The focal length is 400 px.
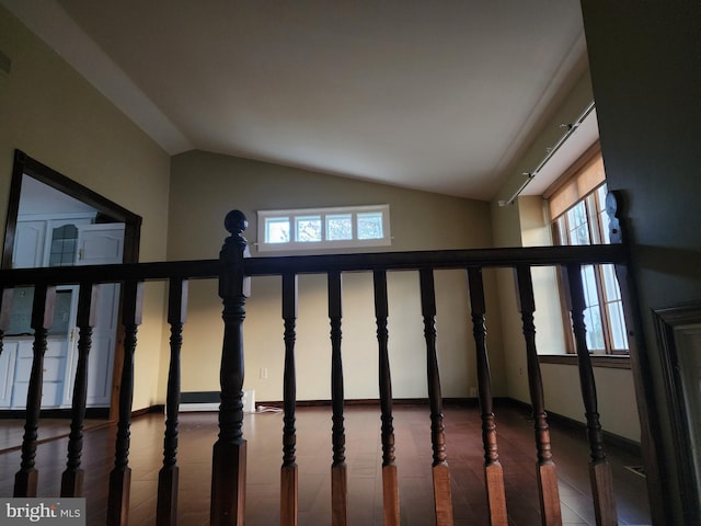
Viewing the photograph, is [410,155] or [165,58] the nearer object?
[165,58]

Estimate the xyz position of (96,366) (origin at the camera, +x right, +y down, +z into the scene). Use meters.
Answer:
(-2.55, 1.04, 3.98)

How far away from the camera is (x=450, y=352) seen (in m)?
4.52

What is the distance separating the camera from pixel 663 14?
0.80m

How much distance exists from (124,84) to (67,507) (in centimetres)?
385

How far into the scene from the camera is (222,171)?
5.09 meters

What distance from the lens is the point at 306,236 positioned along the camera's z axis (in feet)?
16.1

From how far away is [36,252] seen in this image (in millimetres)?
4984

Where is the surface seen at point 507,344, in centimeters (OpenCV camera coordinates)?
(175, 91, 442)

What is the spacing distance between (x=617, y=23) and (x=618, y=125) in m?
0.24

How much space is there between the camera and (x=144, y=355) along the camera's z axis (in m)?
4.30

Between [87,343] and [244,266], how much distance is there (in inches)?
19.5

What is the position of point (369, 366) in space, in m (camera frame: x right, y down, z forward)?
(0.22, 1.18, 4.52)

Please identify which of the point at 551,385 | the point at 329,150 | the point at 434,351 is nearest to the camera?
the point at 434,351

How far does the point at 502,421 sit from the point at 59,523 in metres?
3.16

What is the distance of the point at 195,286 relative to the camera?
477 centimetres

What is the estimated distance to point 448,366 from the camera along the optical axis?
448 cm

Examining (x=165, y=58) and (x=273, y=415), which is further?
(x=273, y=415)

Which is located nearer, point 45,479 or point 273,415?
point 45,479

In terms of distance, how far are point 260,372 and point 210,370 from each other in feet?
1.91

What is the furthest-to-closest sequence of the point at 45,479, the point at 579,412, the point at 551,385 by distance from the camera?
the point at 551,385 → the point at 579,412 → the point at 45,479

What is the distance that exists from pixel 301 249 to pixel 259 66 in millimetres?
2237

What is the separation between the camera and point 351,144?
4.00 meters
